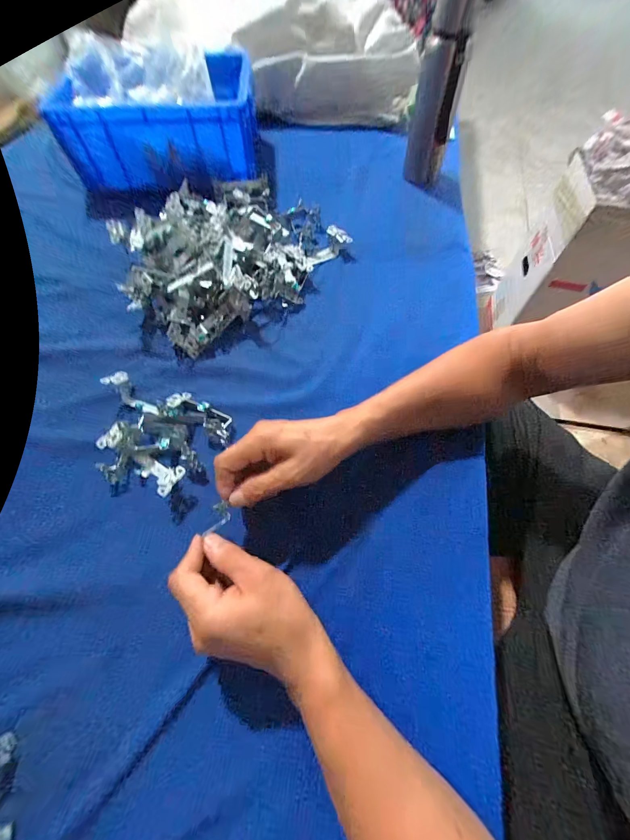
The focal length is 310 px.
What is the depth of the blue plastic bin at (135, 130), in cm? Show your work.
Edge pixels: (41, 115), (253, 83)
Actual size ≈ 42.1 cm
Apparent size = sqrt((253 - 41)^2 + (115 - 83)^2) = 214 px
Distance from the camera = focal length * actual size / apparent size = 310 * 42.1 / 214 = 61.0 cm
